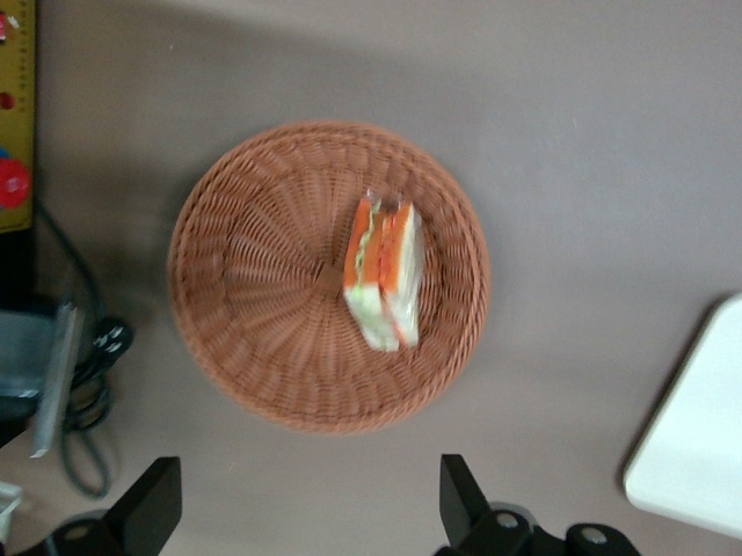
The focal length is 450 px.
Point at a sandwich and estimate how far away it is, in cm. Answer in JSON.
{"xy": [379, 272], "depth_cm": 33.7}
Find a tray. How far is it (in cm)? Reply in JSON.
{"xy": [700, 430], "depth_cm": 49.5}
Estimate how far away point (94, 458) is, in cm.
50.8
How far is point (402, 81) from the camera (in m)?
0.41
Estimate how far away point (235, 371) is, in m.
0.45
